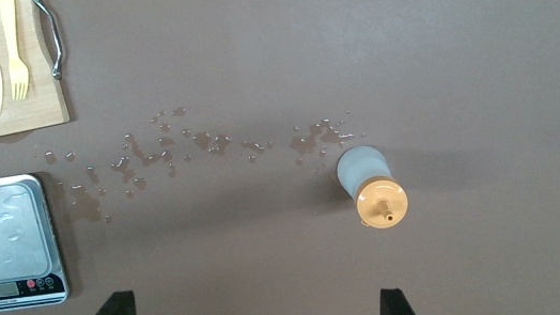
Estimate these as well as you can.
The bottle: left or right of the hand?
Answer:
Right.
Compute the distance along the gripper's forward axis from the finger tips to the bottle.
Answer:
32.2 cm.
